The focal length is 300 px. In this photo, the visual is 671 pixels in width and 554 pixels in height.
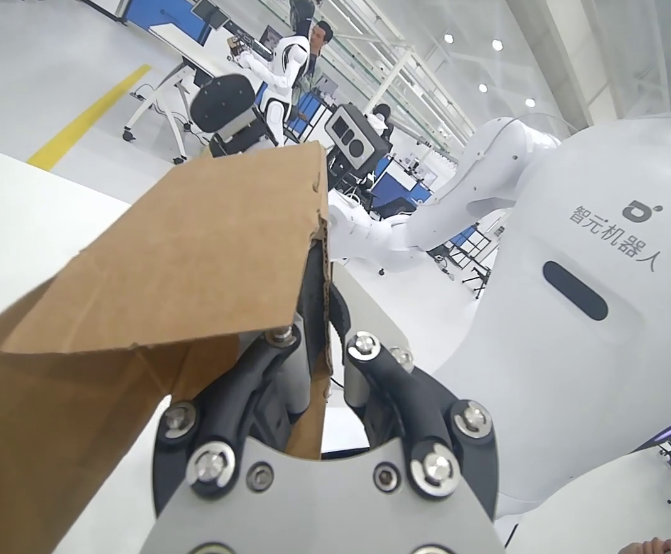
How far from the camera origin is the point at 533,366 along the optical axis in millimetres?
311

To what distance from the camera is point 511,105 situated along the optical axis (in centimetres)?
555.5

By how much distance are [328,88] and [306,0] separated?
383.1cm

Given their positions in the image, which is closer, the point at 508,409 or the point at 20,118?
the point at 508,409

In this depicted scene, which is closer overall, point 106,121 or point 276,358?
point 276,358

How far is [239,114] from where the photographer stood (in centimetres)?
26.5

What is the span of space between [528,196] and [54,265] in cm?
60.9

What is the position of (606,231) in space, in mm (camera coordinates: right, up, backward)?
(219, 36, -237)

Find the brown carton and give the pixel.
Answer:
(187, 261)

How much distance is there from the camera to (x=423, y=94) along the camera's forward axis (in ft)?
19.01

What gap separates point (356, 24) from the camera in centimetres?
530.5

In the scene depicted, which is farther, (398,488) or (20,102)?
(20,102)

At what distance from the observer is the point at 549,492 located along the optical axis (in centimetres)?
36.0

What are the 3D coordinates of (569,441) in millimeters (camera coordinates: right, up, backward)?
(236, -166, -299)

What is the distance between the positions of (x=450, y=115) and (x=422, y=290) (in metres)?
4.06

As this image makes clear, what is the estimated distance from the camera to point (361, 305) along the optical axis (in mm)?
110

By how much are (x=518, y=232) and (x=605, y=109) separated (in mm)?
6762

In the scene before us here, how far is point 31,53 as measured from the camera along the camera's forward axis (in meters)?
2.02
